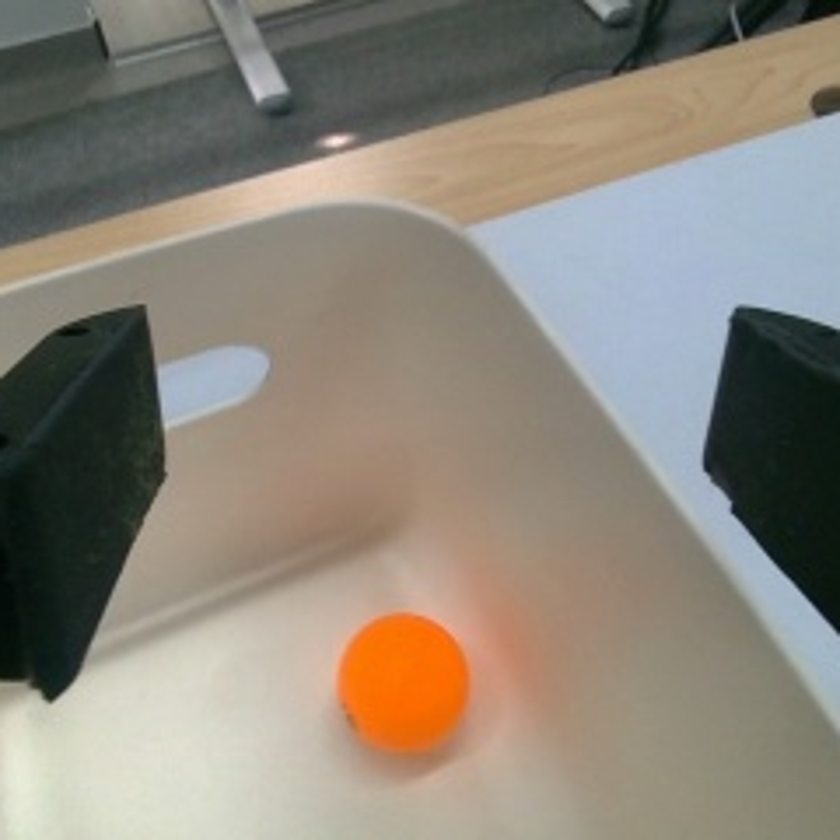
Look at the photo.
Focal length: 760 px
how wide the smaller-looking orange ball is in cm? Around 3.9 cm across.
